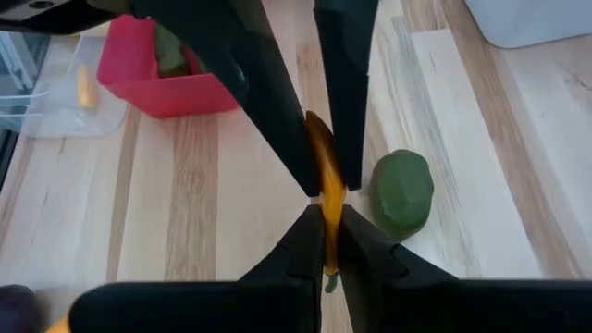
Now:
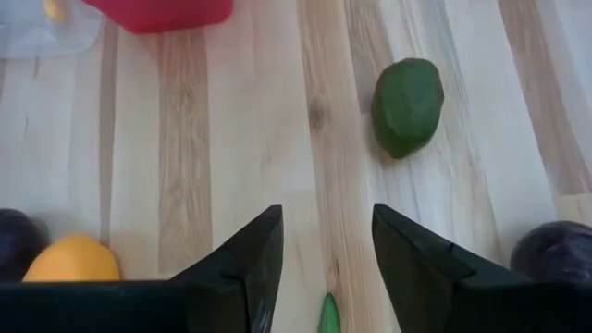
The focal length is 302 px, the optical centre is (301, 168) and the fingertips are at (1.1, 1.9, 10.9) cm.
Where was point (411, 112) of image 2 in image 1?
[404, 202]
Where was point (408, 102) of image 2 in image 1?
[402, 192]
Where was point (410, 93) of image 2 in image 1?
[403, 185]
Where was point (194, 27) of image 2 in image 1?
[209, 113]
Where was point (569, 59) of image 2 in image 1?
[543, 152]
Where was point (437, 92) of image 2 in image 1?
[427, 185]
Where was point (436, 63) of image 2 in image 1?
[426, 155]
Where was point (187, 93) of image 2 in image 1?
[198, 173]
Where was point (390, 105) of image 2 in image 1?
[386, 195]
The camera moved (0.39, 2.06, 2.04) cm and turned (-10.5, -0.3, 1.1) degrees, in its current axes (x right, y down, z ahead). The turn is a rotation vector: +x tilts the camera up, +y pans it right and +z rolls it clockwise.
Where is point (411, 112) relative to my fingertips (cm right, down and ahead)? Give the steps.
In image 1: (404, 202)
Lens distortion: small
With the camera's turn undone = (404, 202) rotated by (10.5, 0.3, -1.1) degrees = (406, 144)
Disparity in y = 144 - 112 = 32 px
Pixels from centre = 144 - 168 = -24 px
Depth = (focal length × move down - pixels from centre × move ahead) / disparity = (302 × 2.06 - (-24) × 2.04) / 32 = (622.12 - (-48.96)) / 32 = 671.08 / 32 = 21.0 cm
Right of the camera = (x - centre x) × depth / focal length = (411 - 301) × 21.0 / 302 = 7.6 cm
Down from the camera = (y - centre y) × depth / focal length = (112 - 168) × 21.0 / 302 = -3.9 cm
From the fingertips = (right, down, depth) - fingertips = (7.6, -3.9, 21.0) - (1.1, 1.9, 10.9) = (6.5, -5.8, 10.1) cm
Between the fingers? no
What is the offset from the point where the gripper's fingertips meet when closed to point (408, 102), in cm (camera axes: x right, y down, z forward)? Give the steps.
In image 1: (402, 192)
Lens distortion: small
With the camera's turn undone = (402, 192) rotated by (10.5, 0.3, -1.1) degrees = (404, 135)
Disparity in y = 135 - 102 = 33 px
Pixels from centre = 135 - 168 = -33 px
Depth = (focal length × move down - pixels from centre × move ahead) / disparity = (302 × 2.06 - (-33) × 2.04) / 33 = (622.12 - (-67.32)) / 33 = 689.44 / 33 = 20.9 cm
Right of the camera = (x - centre x) × depth / focal length = (408 - 301) × 20.9 / 302 = 7.4 cm
Down from the camera = (y - centre y) × depth / focal length = (102 - 168) × 20.9 / 302 = -4.6 cm
From the fingertips = (right, down, depth) - fingertips = (7.4, -4.6, 20.9) - (1.1, 1.9, 10.9) = (6.3, -6.5, 10.0) cm
Between the fingers? no
